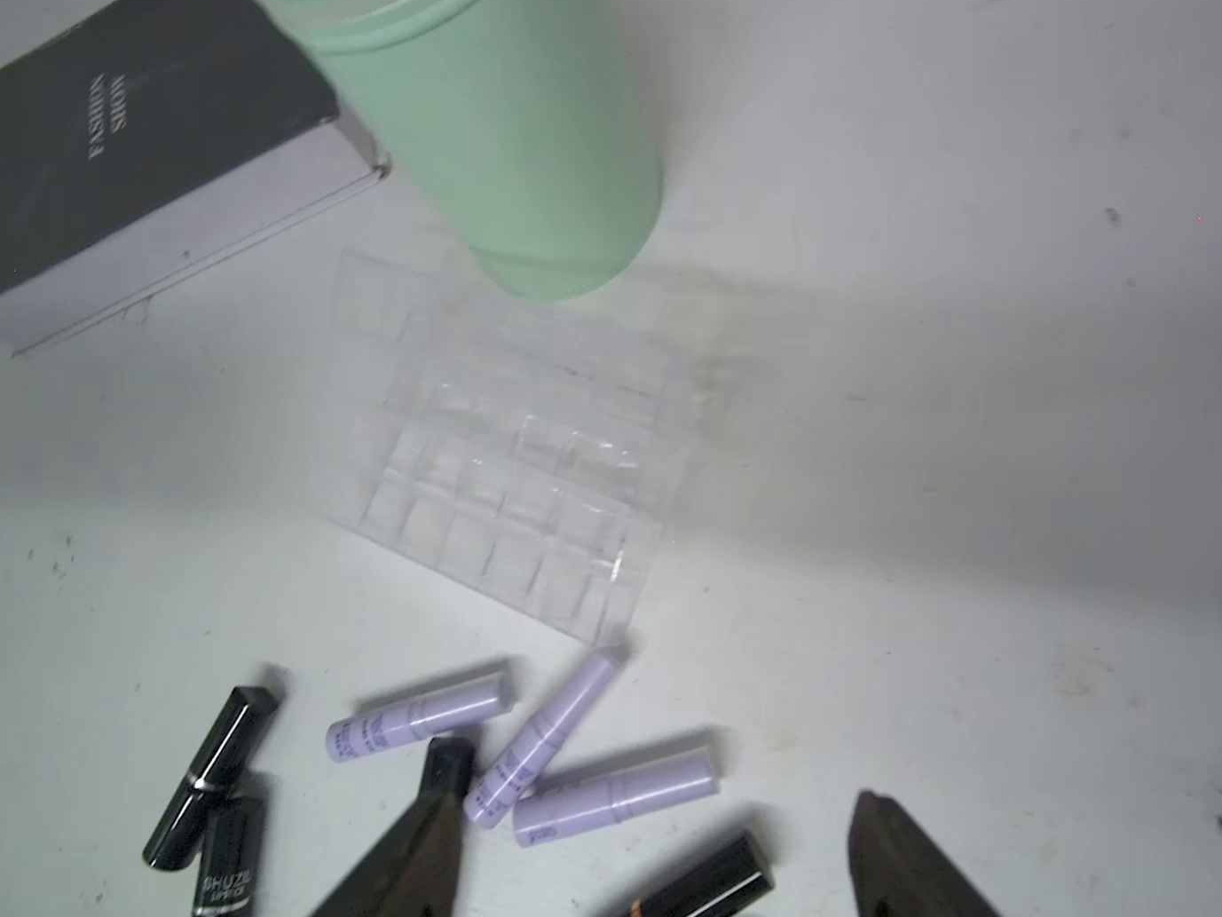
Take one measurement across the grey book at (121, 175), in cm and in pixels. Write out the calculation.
Real span ~ 16.9 cm
Edge pixels: (51, 40), (175, 280)
Span in the image = sqrt((175 - 51)**2 + (280 - 40)**2) = 270 px
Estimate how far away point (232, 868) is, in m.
0.249
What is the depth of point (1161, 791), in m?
0.202
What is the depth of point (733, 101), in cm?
29.7
